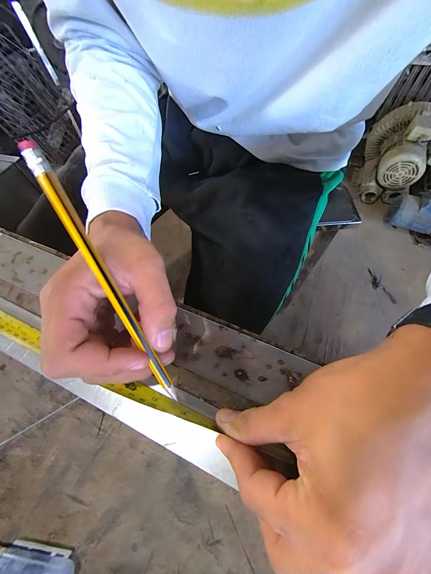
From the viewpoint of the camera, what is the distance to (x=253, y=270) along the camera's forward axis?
0.34m

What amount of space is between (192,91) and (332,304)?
3.228 feet

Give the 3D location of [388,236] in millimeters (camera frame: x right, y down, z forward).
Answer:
(860, -251, 1120)

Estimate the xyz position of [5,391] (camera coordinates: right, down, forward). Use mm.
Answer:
(-178, 89, 191)

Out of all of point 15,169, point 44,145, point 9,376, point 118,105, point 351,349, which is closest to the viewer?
point 9,376

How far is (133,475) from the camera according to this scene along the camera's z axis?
16.2cm

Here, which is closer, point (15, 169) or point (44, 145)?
point (15, 169)

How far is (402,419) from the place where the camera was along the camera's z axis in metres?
0.10

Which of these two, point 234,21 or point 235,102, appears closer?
point 234,21

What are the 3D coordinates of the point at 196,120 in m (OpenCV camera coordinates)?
(-0.028, -0.238, 0.322)

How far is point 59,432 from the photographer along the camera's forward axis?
0.18m

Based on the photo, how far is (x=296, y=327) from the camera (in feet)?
3.28

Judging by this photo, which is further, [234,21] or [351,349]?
[351,349]

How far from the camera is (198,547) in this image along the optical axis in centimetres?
14.4

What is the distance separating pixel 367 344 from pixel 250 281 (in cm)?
83.1

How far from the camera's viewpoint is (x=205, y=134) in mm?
352

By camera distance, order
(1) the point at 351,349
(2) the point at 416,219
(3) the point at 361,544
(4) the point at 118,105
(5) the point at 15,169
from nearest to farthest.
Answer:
(3) the point at 361,544
(4) the point at 118,105
(5) the point at 15,169
(1) the point at 351,349
(2) the point at 416,219

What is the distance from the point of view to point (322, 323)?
0.97m

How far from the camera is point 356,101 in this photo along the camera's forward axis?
20.8cm

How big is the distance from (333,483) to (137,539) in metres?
0.14

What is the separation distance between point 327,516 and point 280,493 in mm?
24

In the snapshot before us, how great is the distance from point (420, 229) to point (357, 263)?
33.3cm

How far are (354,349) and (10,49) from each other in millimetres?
2607
